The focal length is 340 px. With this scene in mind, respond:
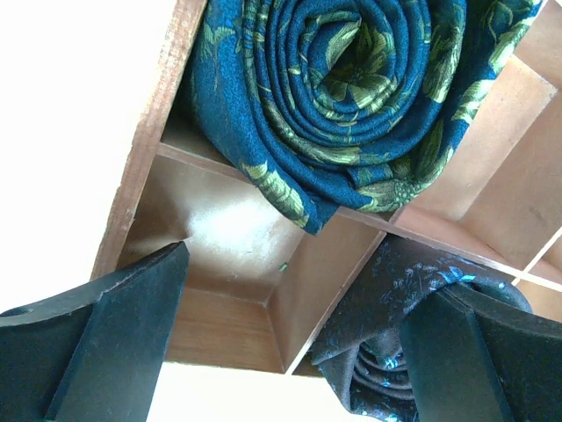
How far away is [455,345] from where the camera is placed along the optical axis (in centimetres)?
8.8

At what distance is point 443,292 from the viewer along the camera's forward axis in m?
0.099

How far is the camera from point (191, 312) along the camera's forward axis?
0.543 feet

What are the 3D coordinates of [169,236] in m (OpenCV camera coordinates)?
(-0.053, 0.010, 0.156)

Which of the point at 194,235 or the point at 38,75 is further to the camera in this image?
the point at 194,235

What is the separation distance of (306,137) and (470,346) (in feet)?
0.220

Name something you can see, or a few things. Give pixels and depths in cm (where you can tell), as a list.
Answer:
- dark roll (413,299): 11.0 cm
- rolled blue patterned cloth (343,97): 9.7 cm
- tray (324,290)

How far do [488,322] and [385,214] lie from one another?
0.169ft

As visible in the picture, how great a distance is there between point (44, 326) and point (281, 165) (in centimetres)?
6.3

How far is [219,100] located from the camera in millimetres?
83

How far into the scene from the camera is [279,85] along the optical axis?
91mm

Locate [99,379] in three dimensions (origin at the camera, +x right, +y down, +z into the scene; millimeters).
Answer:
(-46, 41, 83)

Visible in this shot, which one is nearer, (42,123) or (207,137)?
(207,137)

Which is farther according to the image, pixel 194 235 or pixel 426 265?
pixel 194 235

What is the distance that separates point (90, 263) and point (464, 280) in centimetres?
15.3

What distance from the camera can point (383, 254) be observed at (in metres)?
0.127

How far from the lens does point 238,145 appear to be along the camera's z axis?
0.084m

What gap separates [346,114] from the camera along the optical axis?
0.319 ft
